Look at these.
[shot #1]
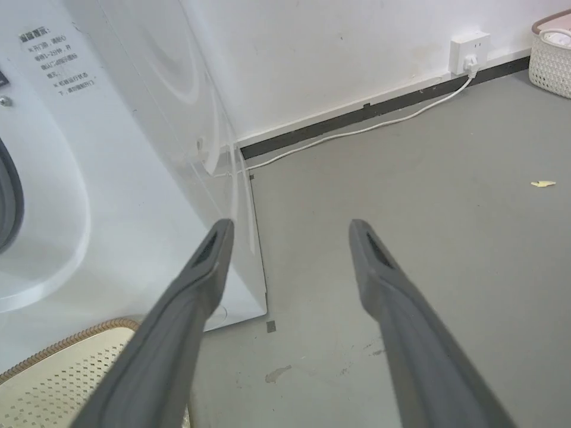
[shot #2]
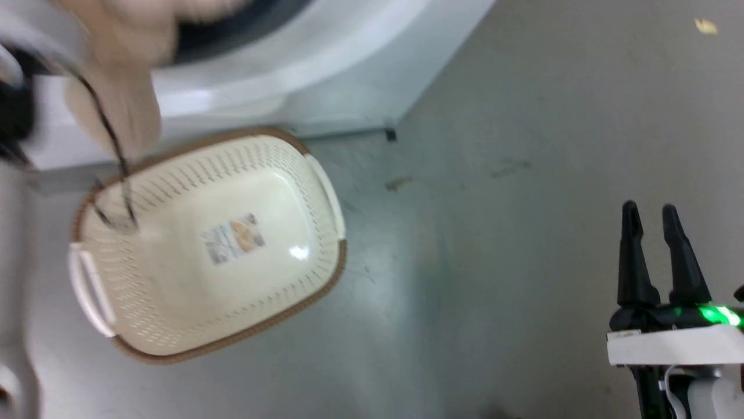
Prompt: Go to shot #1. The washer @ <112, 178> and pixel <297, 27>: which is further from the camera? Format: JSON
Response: {"result": "pixel <297, 27>"}

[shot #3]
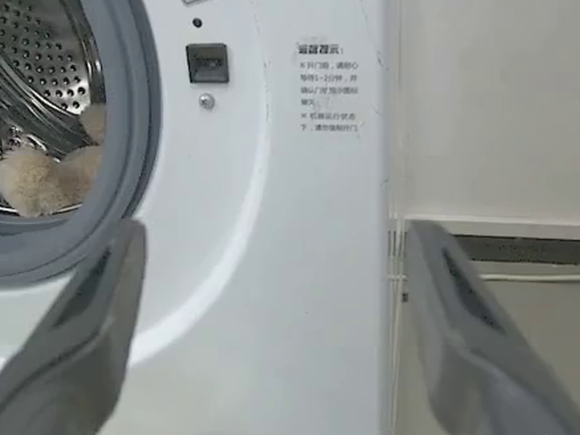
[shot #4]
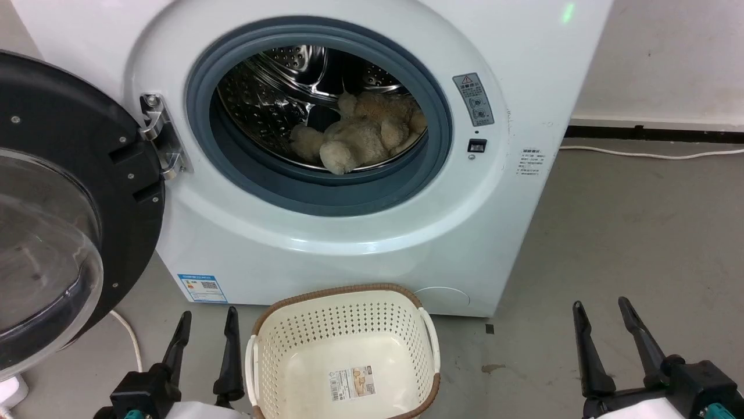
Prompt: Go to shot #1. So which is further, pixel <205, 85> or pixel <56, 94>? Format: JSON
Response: {"result": "pixel <205, 85>"}

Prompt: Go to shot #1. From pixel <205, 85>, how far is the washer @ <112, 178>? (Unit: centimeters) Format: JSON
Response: {"result_cm": 45.8}

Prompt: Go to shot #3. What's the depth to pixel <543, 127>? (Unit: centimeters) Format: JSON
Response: {"result_cm": 88.7}

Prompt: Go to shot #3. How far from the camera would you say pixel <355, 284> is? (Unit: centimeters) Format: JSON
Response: {"result_cm": 40.3}

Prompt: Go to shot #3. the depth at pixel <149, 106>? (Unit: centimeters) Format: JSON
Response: {"result_cm": 39.7}

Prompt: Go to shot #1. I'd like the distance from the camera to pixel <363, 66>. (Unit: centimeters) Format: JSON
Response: {"result_cm": 86.0}

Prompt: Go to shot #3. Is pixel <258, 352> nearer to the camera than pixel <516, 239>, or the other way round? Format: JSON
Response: {"result": "pixel <258, 352>"}

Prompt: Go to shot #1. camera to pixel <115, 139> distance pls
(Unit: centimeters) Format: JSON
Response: {"result_cm": 27.8}

